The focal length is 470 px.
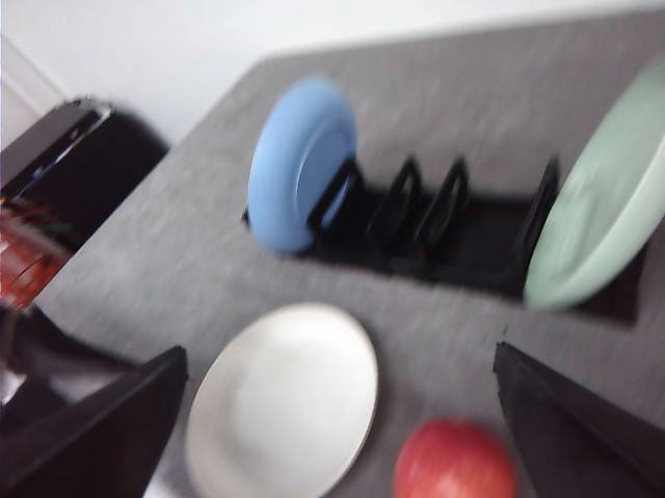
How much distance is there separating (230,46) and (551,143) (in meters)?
0.86

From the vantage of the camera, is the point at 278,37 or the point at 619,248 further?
the point at 278,37

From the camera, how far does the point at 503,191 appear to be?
0.51 meters

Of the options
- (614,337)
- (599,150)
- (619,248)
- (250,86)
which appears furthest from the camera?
(250,86)

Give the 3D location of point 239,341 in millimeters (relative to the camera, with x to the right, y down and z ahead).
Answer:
(-110, 101, 505)

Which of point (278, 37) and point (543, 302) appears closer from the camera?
point (543, 302)

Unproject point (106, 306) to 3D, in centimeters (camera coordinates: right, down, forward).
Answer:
(-35.3, 8.9, 70.9)

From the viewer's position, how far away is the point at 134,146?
5.684 feet

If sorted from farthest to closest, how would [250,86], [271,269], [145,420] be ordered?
[250,86] → [271,269] → [145,420]

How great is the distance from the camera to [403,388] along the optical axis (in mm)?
415

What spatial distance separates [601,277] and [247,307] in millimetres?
401

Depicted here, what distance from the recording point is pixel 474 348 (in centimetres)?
41.0

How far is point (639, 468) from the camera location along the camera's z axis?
0.07m

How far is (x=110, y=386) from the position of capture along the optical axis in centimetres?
9.8

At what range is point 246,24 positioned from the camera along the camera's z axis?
1.03 m

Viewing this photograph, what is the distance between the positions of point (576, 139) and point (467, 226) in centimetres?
15.3

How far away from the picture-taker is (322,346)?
1.551ft

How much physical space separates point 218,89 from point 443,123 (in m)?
0.85

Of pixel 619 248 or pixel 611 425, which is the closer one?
pixel 611 425

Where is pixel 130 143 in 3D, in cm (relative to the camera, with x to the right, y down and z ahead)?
(-76.9, -38.0, 172.0)

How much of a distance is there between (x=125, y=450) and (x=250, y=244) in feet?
1.86

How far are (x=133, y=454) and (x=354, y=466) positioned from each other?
0.33 metres

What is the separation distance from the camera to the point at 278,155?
436mm
